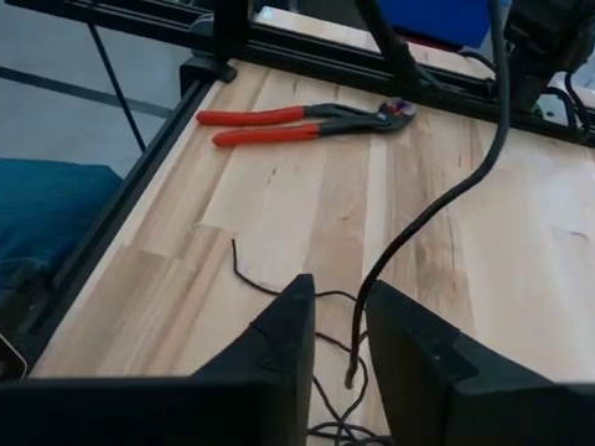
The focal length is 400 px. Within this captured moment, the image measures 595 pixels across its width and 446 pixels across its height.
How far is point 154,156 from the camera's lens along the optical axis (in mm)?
357

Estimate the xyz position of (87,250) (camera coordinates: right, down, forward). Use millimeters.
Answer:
(-146, 19, 280)

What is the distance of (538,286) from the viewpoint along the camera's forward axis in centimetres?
32.8

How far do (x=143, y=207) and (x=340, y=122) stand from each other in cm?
21.7

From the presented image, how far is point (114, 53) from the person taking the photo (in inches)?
72.32

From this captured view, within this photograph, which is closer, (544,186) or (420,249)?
(420,249)

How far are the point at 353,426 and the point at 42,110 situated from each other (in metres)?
1.703

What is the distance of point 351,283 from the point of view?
0.982ft

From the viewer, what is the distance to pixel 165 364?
9.36 inches

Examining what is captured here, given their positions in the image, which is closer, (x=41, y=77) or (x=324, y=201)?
(x=324, y=201)

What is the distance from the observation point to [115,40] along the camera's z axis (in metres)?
1.910

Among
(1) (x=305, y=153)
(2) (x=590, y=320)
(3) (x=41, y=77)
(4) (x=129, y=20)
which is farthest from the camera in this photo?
(3) (x=41, y=77)

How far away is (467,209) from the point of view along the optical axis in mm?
377

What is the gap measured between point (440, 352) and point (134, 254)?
10.22 inches

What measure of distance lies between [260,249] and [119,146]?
133.7 cm

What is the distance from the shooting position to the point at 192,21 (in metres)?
0.513

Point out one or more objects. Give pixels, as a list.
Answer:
- strand (358, 314)
- cord (237, 269)

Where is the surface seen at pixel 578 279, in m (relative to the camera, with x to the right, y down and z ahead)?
(0.244, 0.049, 0.341)
